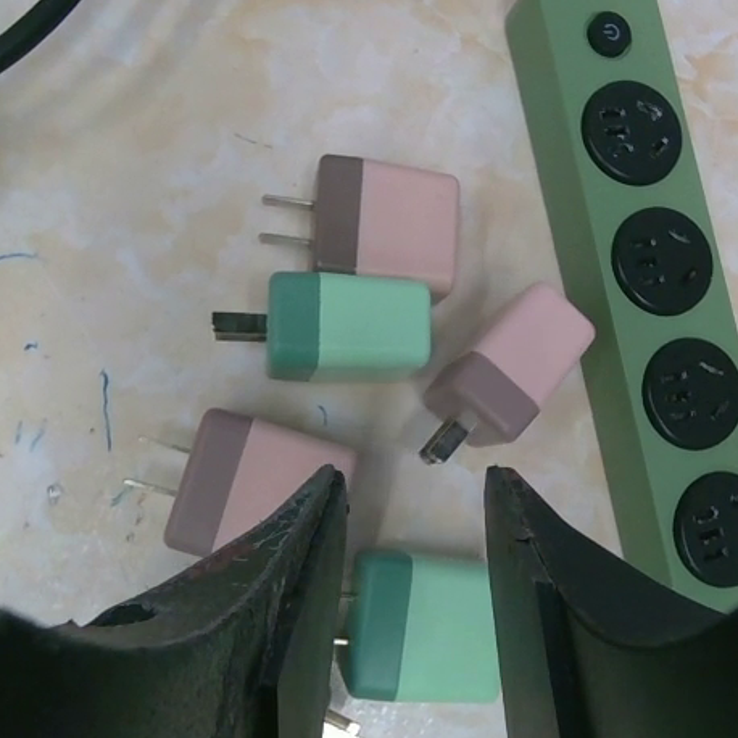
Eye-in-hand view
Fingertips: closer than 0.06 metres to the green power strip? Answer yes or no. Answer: no
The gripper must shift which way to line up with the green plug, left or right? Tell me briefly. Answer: That's left.
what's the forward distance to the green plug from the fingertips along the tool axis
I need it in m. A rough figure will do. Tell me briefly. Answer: The green plug: 0.05 metres.
